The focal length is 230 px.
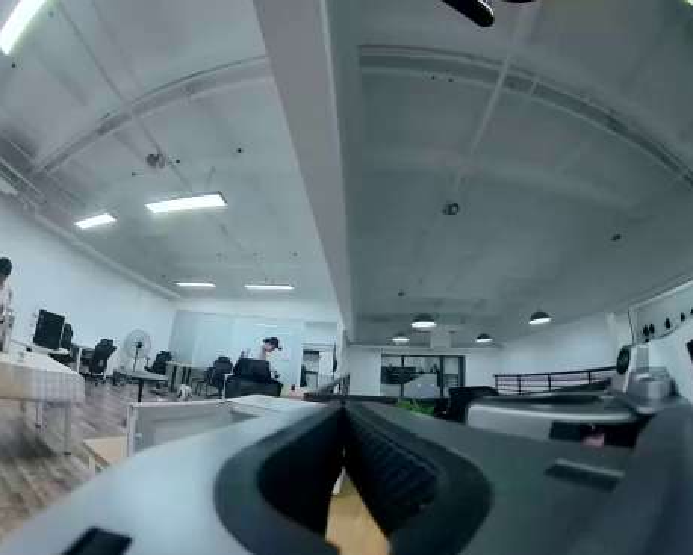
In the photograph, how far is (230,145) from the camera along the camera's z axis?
7.265 feet

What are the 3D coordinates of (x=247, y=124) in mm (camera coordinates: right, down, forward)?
(-1009, -1598, 2013)

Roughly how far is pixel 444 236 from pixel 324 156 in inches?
88.15

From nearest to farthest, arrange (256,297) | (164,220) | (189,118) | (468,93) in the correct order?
(468,93) < (189,118) < (164,220) < (256,297)

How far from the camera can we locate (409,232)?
9.359ft

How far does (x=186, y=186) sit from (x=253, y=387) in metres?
2.752

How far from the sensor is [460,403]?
100.6 centimetres

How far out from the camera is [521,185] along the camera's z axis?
2.003 metres

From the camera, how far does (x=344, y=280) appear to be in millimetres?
2592

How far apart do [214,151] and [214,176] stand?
384mm

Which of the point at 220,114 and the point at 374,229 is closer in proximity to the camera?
the point at 220,114

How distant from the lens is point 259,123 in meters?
2.013

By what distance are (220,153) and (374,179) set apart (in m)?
1.808

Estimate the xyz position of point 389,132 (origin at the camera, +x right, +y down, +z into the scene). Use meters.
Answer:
(0.381, -1.272, 1.806)

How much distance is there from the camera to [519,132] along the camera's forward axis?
1545 millimetres

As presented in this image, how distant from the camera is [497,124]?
61.04 inches

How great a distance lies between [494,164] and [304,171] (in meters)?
1.862

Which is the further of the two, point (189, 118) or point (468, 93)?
point (189, 118)

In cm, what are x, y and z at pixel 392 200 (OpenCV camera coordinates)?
(51.1, -85.6, 244.4)

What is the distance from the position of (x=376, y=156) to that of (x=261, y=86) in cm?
125.1

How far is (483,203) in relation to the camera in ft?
7.532

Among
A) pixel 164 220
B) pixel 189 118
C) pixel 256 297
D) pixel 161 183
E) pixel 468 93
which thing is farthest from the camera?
pixel 256 297

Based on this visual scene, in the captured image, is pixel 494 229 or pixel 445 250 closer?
pixel 494 229
